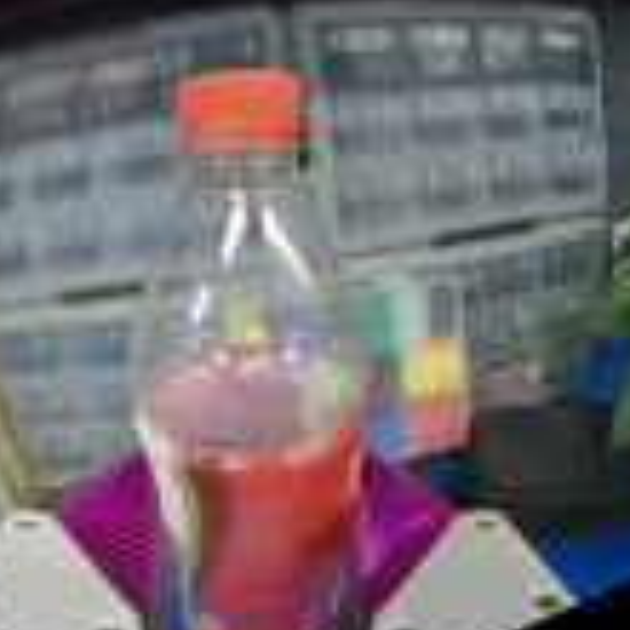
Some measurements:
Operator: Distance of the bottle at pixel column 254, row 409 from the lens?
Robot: About 9.2 cm.
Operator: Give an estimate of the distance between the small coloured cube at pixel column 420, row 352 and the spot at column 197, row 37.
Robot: About 26.5 cm.
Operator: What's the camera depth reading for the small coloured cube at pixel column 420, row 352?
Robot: About 35.1 cm.
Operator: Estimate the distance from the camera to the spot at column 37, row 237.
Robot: About 31.7 cm.
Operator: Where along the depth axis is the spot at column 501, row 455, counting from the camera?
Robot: About 32.7 cm.
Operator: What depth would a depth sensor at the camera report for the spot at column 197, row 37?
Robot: About 28.5 cm.
